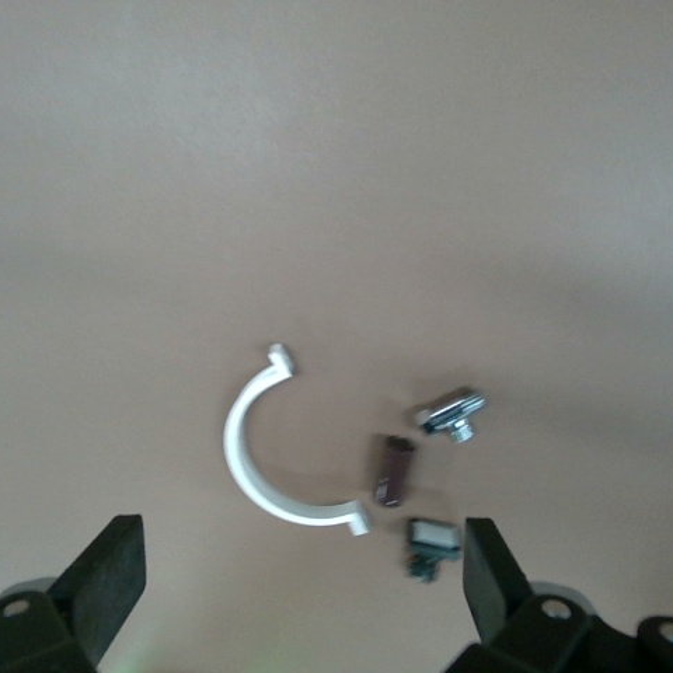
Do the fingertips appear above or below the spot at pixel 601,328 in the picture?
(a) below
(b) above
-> (a)
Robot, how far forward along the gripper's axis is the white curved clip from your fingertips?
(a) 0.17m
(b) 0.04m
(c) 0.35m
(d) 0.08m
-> (c)
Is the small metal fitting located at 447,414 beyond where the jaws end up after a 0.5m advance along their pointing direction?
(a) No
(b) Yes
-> (a)
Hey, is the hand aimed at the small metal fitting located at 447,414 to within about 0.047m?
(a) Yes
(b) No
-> (b)
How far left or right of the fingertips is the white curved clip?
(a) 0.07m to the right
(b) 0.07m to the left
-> (b)
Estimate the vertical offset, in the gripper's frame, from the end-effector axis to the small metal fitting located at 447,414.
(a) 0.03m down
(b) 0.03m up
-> (a)
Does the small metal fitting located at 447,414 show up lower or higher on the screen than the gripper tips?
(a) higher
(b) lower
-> (a)
